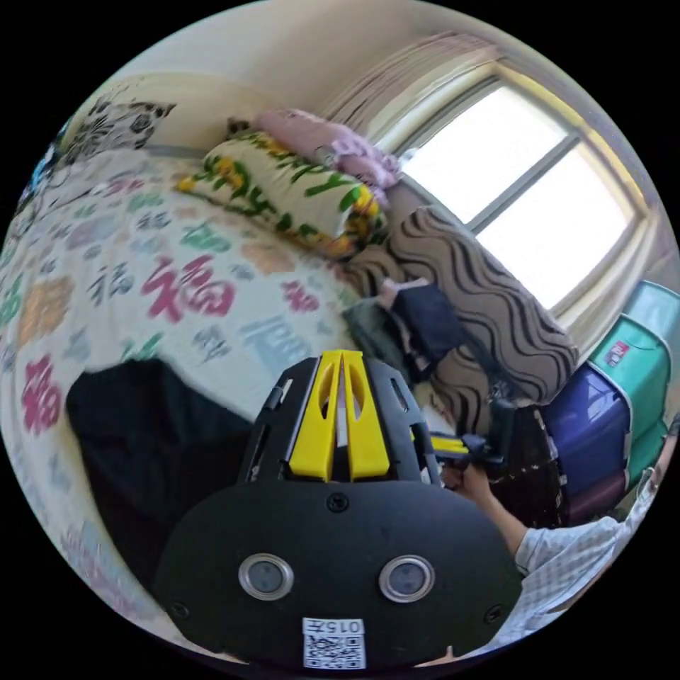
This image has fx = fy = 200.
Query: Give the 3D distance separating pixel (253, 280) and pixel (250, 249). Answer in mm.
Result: 182 mm.
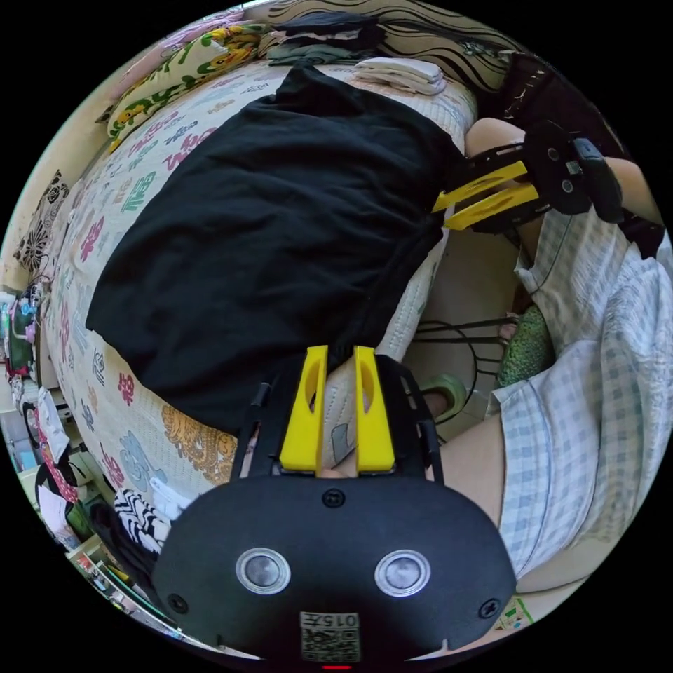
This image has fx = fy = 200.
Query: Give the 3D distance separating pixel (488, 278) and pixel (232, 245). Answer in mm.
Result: 1221 mm.
